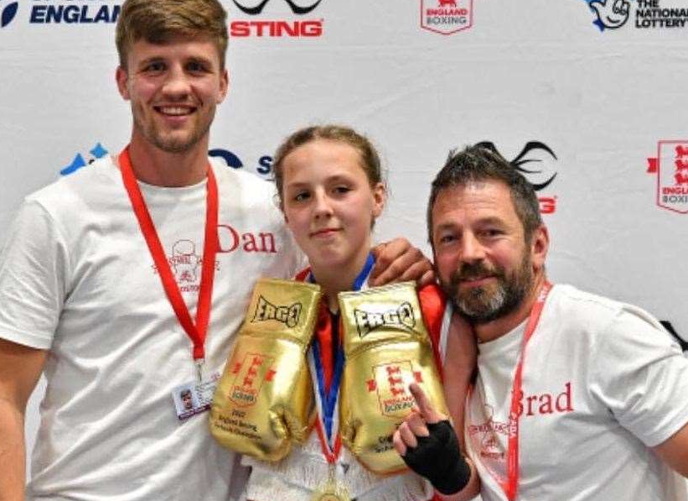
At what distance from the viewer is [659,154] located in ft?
8.52

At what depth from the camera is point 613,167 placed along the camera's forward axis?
2605mm

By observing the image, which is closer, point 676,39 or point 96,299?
point 96,299

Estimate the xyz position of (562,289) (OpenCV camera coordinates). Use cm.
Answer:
(46, 8, 194)

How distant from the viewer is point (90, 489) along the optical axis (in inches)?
77.0

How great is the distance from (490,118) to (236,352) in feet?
3.64

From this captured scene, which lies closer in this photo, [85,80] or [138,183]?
[138,183]

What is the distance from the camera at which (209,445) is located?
1983 mm

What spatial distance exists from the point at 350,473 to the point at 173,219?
0.66 meters

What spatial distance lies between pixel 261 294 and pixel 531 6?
1221 millimetres

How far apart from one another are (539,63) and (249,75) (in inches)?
32.2

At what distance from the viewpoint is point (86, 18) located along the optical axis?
272 cm

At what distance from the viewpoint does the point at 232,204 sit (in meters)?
2.10

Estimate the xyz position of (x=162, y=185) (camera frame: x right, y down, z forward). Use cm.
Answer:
(-40, -14, 205)

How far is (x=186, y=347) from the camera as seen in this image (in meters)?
1.98

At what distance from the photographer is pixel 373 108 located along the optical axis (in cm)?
266

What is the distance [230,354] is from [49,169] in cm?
106

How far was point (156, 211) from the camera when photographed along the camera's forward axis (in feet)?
6.63

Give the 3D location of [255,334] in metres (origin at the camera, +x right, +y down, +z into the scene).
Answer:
(-0.18, 0.17, 1.93)

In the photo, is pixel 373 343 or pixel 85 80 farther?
pixel 85 80

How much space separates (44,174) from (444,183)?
1317 mm
